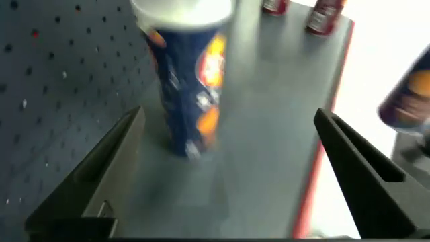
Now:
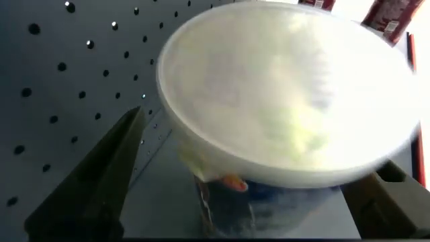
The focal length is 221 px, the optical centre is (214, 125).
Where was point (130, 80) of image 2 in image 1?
[121, 30]
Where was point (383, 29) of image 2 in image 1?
[326, 13]
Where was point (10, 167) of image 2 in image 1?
[42, 69]
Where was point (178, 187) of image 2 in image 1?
[154, 117]
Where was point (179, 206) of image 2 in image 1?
[153, 128]
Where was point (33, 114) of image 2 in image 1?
[57, 38]
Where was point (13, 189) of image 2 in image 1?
[43, 86]
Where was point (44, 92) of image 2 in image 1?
[65, 24]
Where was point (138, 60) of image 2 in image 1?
[128, 16]
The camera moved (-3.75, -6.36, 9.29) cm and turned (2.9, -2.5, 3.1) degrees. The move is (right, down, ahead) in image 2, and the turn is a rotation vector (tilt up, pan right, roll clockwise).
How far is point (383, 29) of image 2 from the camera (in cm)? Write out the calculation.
In image 1: (326, 13)
Lens distortion: small
With the camera's turn undone = (326, 13) rotated by (-2.9, 2.5, -3.1) degrees = (329, 18)
Parallax in x = 329 - 383 = -54 px
Pixels from centre = 329 - 214 = 115 px
Depth = (focal length * move right - pixels from centre * move ahead) / parallax = (221 * (-3.75) - 115 * 9.29) / (-54) = (-828.75 - 1068.35) / (-54) = -1897.1 / (-54) = 35.1 cm
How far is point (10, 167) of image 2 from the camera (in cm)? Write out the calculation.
In image 1: (42, 69)
Lens distortion: small
With the camera's turn undone = (42, 69) rotated by (-2.9, 2.5, -3.1) degrees = (56, 91)
Parallax in y = 91 - 167 = -76 px
Pixels from centre = 91 - 125 = -34 px
Depth = (focal length * move down - pixels from centre * move ahead) / parallax = (221 * (-6.36) - (-34) * 9.29) / (-76) = (-1405.56 - (-315.86)) / (-76) = -1089.7 / (-76) = 14.3 cm
